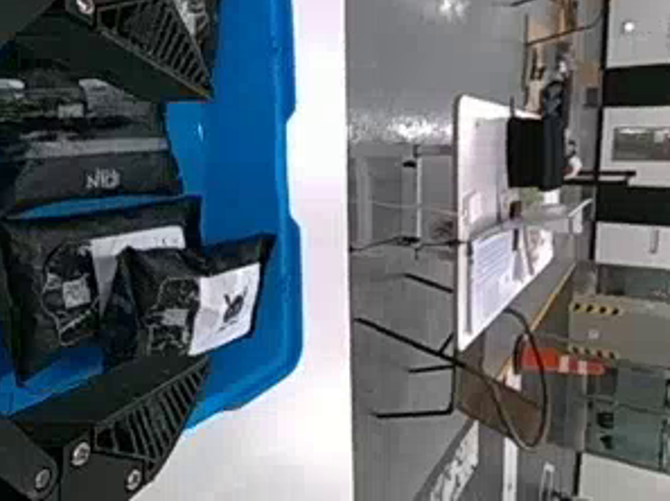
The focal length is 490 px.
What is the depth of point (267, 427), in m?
0.482
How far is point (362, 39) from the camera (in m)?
2.020
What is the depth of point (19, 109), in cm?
23.7
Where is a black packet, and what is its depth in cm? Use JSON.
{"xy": [183, 296], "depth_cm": 29.3}
